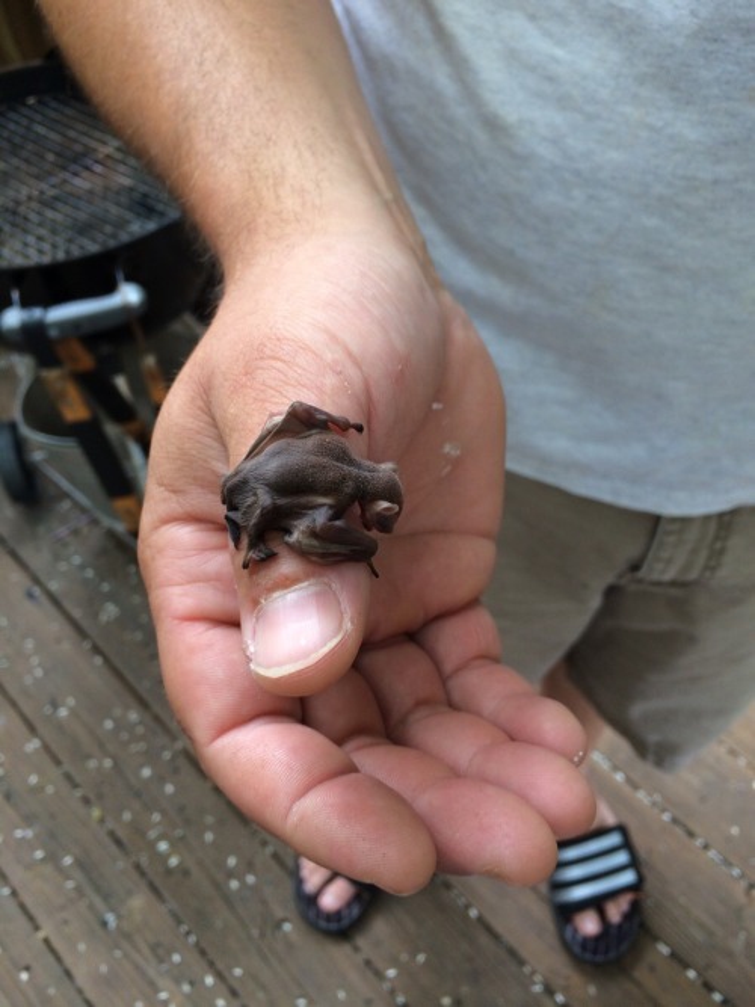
[request] From this vantage point, how far off is the black sandal at (592, 888)?
[reply] About 5.0 feet from the camera.
[request] I'm wondering whether the black sandal at (592, 888) is less wide than 0.65 feet. (Y/N)
[reply] Y.
